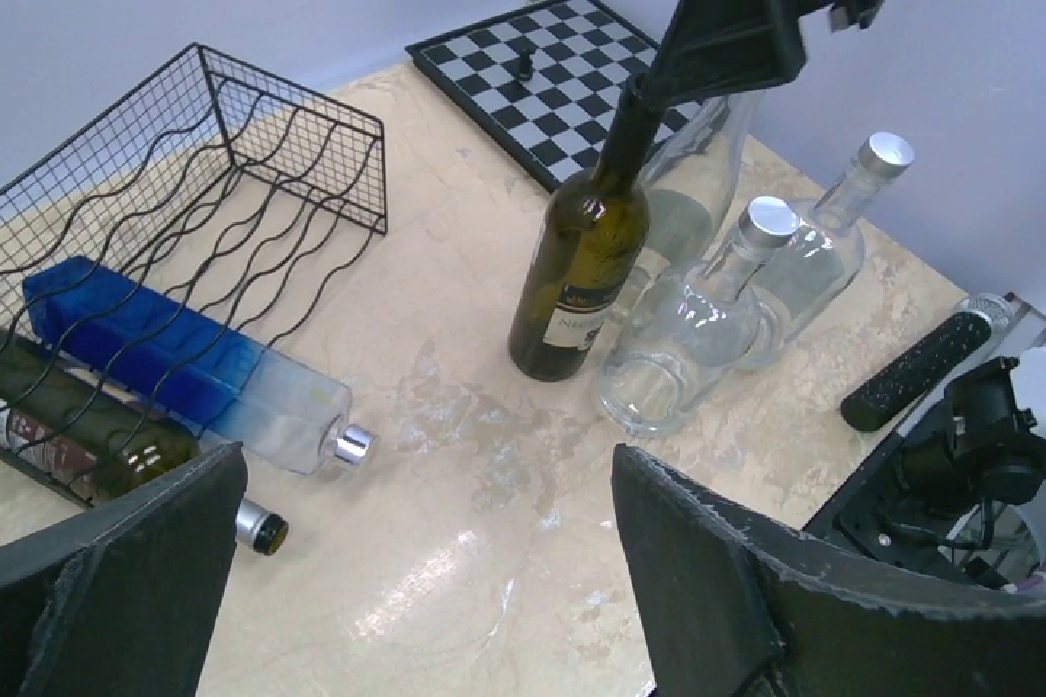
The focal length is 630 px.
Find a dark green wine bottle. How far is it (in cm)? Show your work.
Pixel: (594, 231)
Opposite edges: (548, 207), (638, 253)
Apparent size = sqrt((638 - 548)^2 + (253 - 207)^2) = 101 px
Real size: about 7.1 cm
Distance from the camera = focal length * real size / apparent size = 630 * 7.1 / 101 = 44.3 cm
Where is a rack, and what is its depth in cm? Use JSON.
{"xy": [214, 192], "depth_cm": 66.1}
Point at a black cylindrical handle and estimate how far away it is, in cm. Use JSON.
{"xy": [953, 340], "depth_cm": 60.9}
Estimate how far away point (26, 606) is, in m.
0.069
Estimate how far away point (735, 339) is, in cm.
44.9
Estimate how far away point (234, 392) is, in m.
0.462
